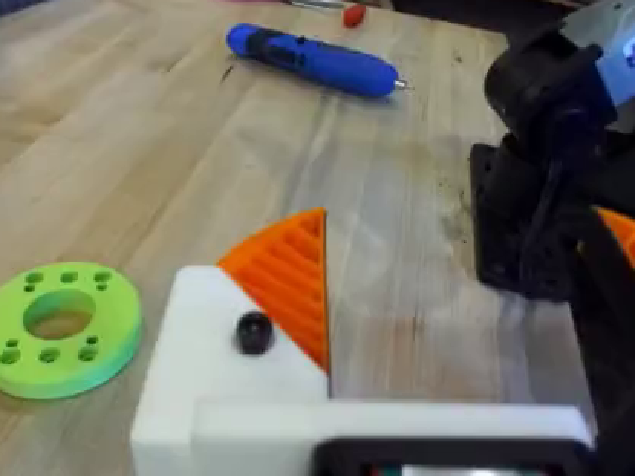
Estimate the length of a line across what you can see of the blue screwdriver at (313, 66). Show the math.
Real size: about 4.5 cm
Endpoints: (309, 82), (320, 42)
Apparent size = sqrt((320 - 309)^2 + (82 - 42)^2) = 41 px
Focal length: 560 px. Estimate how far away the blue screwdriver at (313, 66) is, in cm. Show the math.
Distance = focal length * real size / apparent size = 560 * 4.5 / 41 = 61.5 cm
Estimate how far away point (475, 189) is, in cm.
50.6
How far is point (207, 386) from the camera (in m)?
0.120
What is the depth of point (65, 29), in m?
0.662
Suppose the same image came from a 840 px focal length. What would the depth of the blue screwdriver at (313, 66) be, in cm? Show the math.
Distance = focal length * real size / apparent size = 840 * 4.5 / 41 = 92.2 cm
